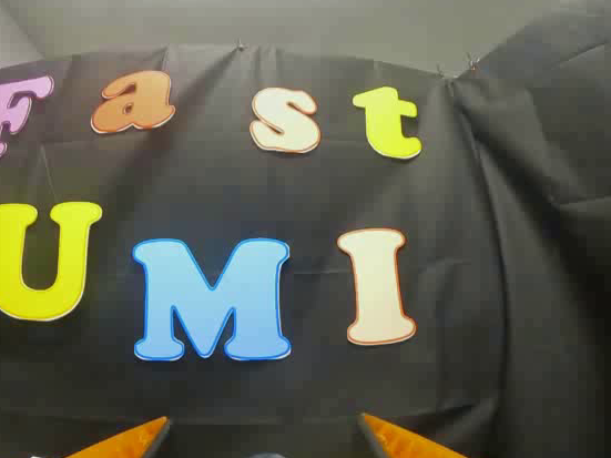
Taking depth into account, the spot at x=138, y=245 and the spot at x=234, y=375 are 16 in apart.
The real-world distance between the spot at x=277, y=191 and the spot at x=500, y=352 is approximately 30 in.
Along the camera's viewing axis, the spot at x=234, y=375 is 28 in out.
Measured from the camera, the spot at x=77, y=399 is 24 in away.
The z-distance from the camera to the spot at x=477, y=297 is 34 in.
